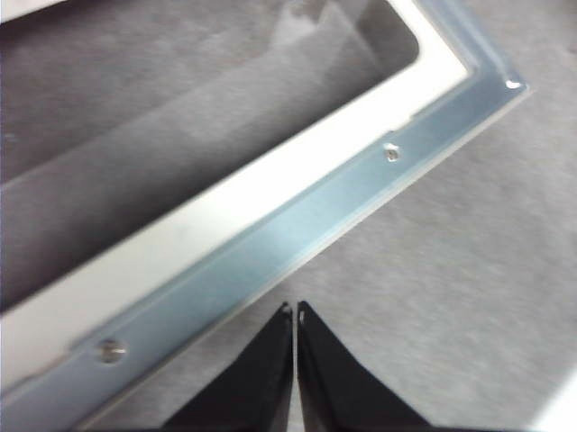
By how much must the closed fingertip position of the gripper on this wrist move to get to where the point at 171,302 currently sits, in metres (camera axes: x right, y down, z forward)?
(-0.040, -0.002, 0.006)

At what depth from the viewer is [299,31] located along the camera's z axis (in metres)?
0.22

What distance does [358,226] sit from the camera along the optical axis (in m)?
0.20

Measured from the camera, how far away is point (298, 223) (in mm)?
149

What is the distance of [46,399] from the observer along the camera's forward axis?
0.11 metres

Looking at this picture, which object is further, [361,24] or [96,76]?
[361,24]

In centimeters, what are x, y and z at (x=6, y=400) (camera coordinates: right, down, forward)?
(-7.9, 5.1, 11.2)

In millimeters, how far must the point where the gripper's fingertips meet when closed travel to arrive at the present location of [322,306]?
65

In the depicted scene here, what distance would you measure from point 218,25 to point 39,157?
0.352 feet

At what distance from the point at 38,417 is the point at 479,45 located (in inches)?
8.90

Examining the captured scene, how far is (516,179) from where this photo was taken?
0.23 m

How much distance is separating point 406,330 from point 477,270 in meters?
0.05

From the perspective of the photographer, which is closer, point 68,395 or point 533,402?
point 68,395

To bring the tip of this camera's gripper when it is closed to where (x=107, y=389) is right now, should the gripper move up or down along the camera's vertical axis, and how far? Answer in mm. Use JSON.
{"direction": "down", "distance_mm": 20}

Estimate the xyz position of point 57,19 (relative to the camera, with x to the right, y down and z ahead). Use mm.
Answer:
(-110, -91, 190)

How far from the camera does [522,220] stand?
22.8cm

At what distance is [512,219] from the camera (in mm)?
226

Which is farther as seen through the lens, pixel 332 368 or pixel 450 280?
pixel 450 280

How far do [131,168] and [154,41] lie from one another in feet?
0.22

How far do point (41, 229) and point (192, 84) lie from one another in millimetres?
93

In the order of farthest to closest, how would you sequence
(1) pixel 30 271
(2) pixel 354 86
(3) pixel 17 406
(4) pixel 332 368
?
(2) pixel 354 86 > (1) pixel 30 271 > (3) pixel 17 406 > (4) pixel 332 368

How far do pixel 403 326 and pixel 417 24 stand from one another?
143 mm

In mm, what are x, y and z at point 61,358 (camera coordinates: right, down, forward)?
(-67, 41, 118)

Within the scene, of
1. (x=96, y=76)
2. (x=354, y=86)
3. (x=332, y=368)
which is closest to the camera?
(x=332, y=368)

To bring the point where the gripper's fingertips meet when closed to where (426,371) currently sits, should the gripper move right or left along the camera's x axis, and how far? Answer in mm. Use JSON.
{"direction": "right", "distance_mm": 60}

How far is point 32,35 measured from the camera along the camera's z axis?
18.5cm

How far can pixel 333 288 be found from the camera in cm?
18.9
